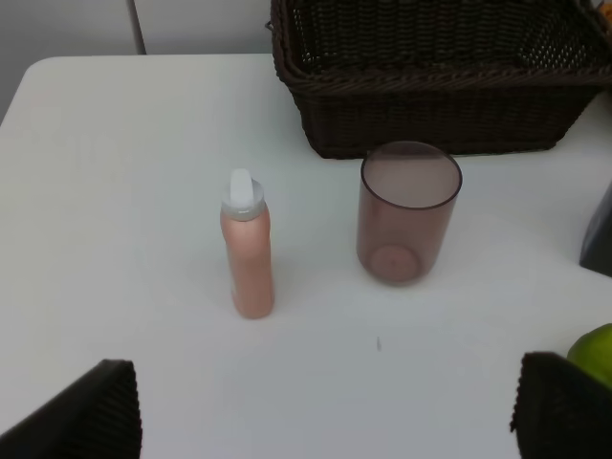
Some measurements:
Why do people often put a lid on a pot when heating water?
A lid traps heat and steam, so the water boils sooner and uses less energy.

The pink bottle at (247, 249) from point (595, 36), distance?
about 15.0 inches

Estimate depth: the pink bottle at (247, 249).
about 15.0 inches

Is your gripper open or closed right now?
It's open.

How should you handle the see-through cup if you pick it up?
Grip it gently around its sides and keep it upright, as it could crack or tip over.

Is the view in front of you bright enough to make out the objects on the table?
Yes, the scene is brightly lit and the objects on the table are easy to make out.

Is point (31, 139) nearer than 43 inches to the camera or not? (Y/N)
Y

